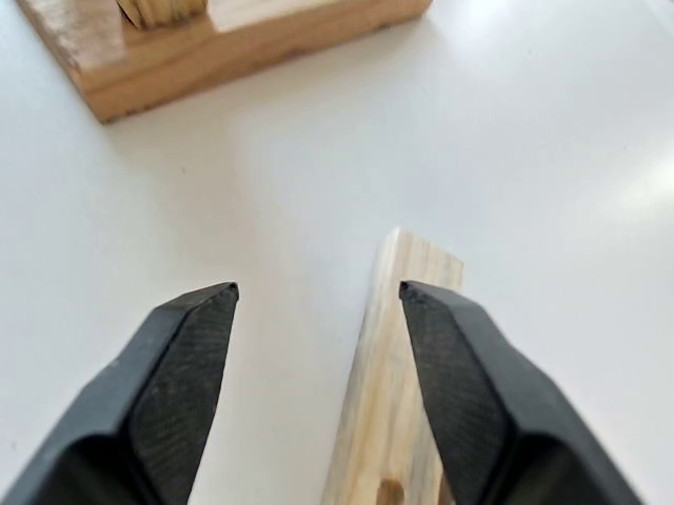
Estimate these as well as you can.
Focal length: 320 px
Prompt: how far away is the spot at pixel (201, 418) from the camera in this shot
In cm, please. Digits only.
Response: 7.5

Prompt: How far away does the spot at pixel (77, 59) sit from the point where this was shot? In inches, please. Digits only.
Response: 4.9

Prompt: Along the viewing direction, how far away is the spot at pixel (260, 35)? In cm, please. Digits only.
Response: 15.5

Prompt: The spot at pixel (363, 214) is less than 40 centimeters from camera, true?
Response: Yes

